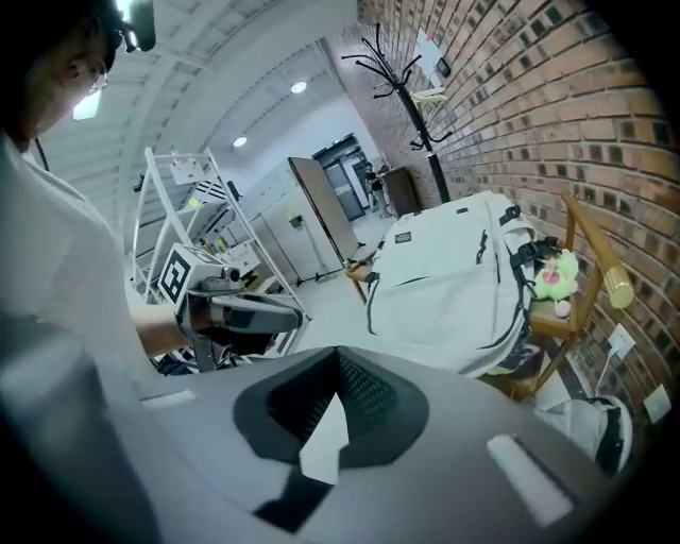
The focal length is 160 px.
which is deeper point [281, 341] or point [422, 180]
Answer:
Point [422, 180]
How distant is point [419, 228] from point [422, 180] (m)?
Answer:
2.14 m
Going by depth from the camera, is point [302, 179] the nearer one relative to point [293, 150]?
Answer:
Yep
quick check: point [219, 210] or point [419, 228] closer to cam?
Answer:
Point [419, 228]
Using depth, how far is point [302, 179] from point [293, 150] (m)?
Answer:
4.13 m
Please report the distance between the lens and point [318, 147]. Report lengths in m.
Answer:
4.58 m
